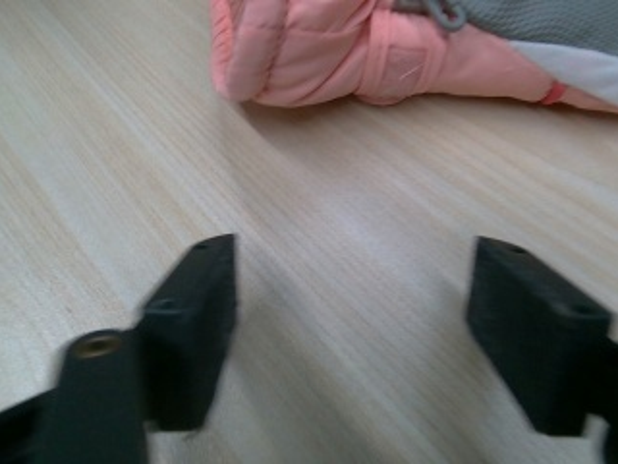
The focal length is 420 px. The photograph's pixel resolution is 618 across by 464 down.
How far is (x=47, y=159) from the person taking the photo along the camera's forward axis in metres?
0.136

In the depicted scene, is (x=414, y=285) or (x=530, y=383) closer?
(x=530, y=383)

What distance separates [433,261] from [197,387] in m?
0.074

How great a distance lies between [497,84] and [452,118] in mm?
17

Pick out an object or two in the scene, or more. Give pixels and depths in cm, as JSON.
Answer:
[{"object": "glove", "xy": [338, 51], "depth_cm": 11.3}]

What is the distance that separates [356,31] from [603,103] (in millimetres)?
81

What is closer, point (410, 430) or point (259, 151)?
point (410, 430)

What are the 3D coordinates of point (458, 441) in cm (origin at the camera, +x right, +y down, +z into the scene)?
(3.4, 4.8, 9.6)

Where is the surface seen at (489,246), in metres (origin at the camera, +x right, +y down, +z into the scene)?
(0.037, 0.003, 0.085)

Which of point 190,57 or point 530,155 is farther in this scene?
point 190,57

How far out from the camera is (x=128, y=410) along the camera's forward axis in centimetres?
5.0

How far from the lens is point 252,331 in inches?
4.28

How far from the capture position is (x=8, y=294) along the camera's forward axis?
0.114 meters

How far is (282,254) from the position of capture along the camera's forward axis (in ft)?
0.388

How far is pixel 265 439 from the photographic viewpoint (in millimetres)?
97

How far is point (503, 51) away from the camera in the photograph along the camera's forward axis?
120 mm

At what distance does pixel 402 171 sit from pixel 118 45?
118 millimetres

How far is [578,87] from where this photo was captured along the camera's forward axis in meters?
0.124
